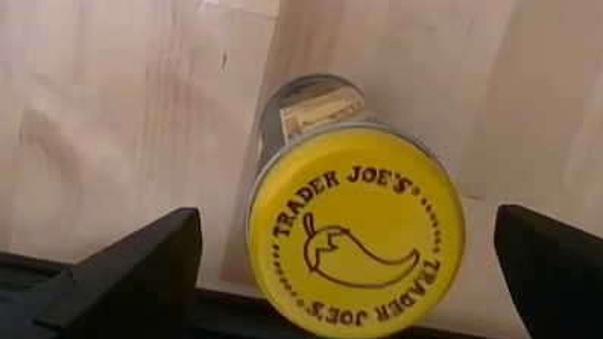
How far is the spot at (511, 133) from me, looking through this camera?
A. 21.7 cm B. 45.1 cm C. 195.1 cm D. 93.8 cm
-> A.
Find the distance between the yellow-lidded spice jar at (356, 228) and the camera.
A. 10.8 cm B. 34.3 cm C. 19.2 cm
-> A.
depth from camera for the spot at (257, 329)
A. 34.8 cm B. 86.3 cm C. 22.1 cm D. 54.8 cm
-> C.
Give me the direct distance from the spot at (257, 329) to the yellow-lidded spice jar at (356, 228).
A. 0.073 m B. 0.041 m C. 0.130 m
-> C.
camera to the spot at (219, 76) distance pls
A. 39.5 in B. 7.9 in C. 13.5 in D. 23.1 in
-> B.
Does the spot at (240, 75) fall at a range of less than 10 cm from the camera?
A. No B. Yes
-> A.
